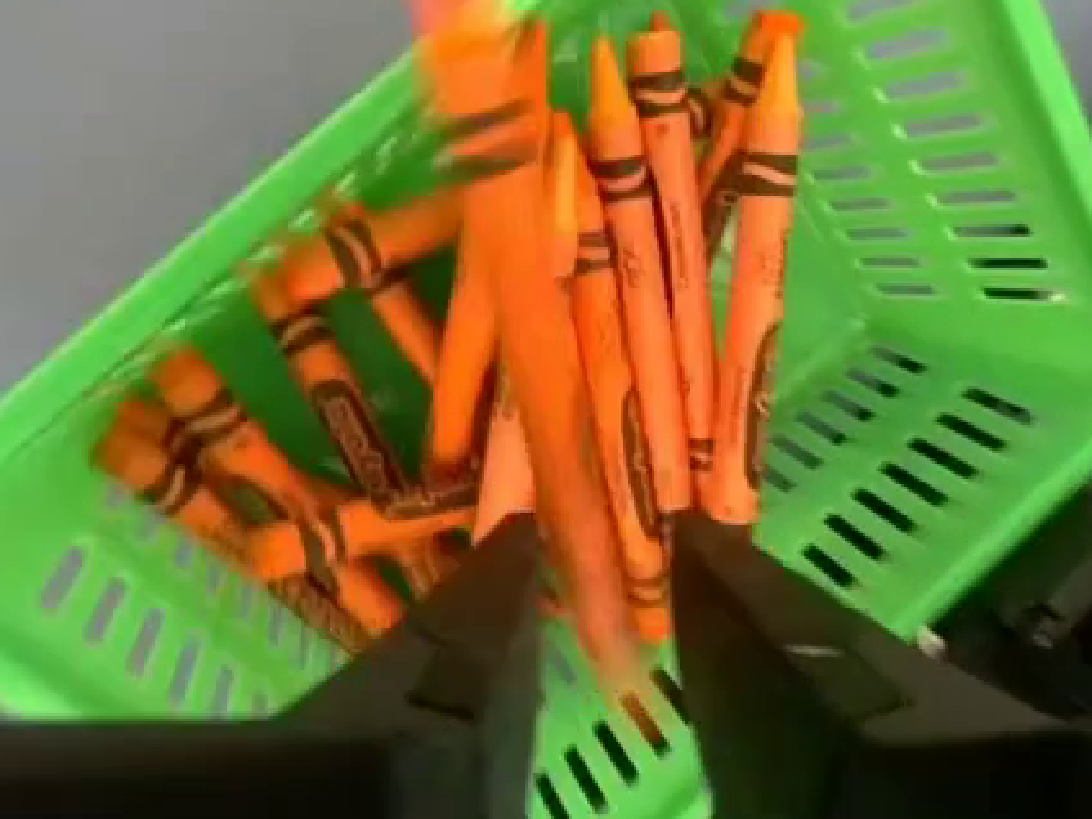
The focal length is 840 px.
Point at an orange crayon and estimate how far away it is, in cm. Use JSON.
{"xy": [652, 47], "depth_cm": 12.5}
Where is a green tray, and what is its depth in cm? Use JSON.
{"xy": [979, 361], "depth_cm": 15.7}
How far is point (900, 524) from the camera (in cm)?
14.9
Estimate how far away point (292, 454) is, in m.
0.152
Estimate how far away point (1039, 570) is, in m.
0.136
